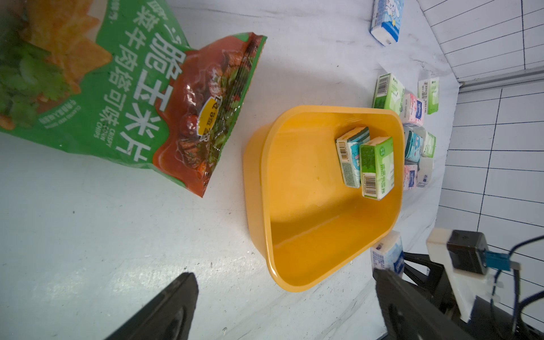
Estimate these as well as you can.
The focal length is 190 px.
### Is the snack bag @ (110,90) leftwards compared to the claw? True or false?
true

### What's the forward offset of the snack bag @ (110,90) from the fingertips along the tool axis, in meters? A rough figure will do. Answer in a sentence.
The gripper's remaining advance to be level with the snack bag @ (110,90) is 0.05 meters.

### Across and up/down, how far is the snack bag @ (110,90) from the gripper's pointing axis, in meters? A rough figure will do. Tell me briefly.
It's 0.09 meters to the left and 0.08 meters up.

